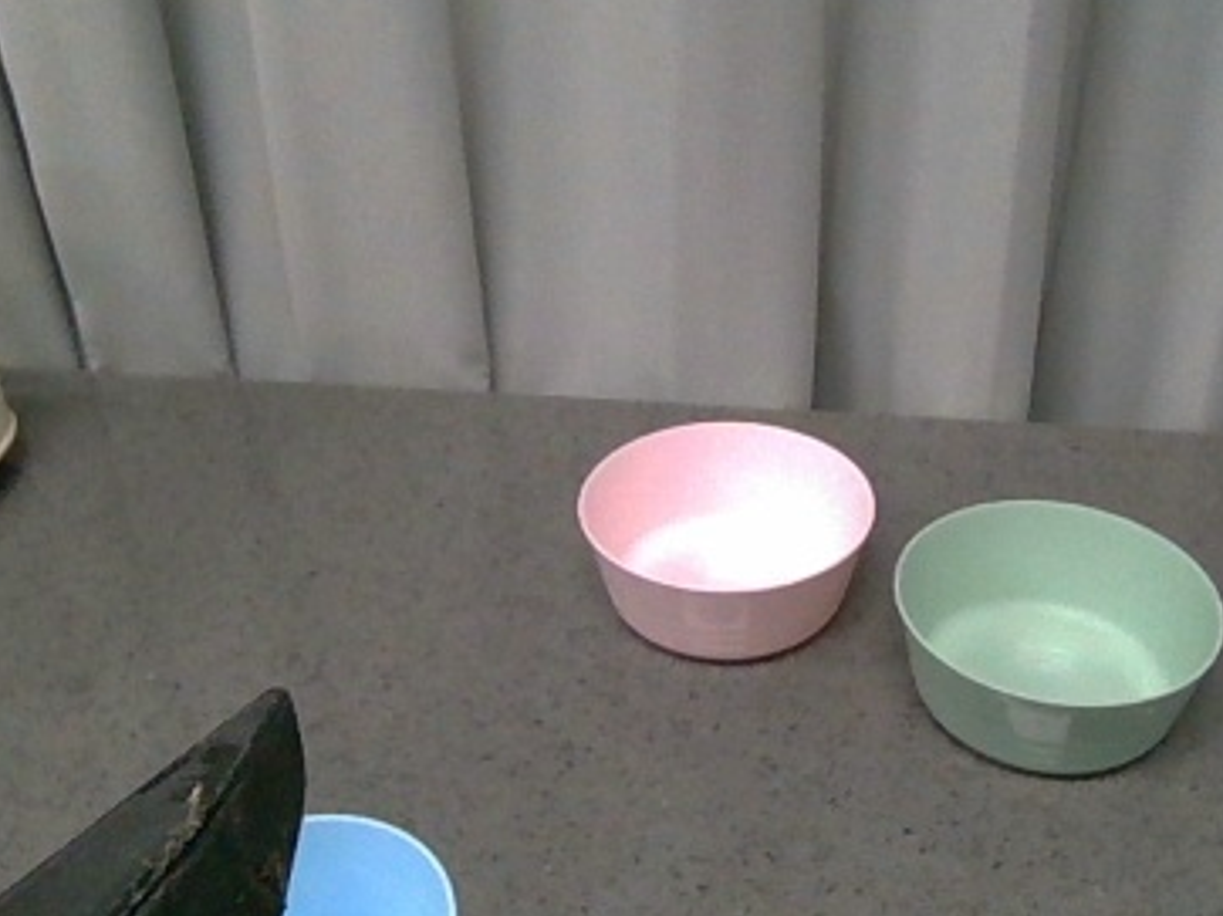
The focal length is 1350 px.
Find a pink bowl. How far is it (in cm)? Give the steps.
Pixel: (728, 528)
Opposite edges: (589, 542), (863, 542)
Size in the image = 863 − 589 = 274 px
True size ≈ 11.2 cm
Distance from the camera = focal length × true size ÷ size in the image = 1350 × 11.2 ÷ 274 = 55.2 cm
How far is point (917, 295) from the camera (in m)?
0.68
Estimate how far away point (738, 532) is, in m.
0.59
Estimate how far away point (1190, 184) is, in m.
0.65
